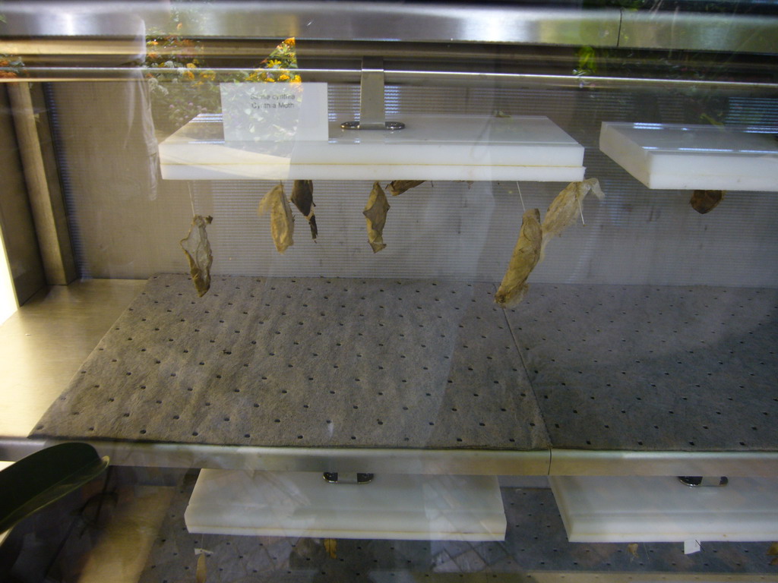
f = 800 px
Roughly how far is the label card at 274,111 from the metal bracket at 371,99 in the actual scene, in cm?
6.8 centimetres
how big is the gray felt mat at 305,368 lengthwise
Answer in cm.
39.9 centimetres
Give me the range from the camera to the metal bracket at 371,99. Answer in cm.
54.7 centimetres
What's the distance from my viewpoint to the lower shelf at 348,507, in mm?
713 millimetres
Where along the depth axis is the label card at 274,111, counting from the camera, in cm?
52.5 centimetres
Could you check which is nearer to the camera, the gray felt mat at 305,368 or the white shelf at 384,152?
the white shelf
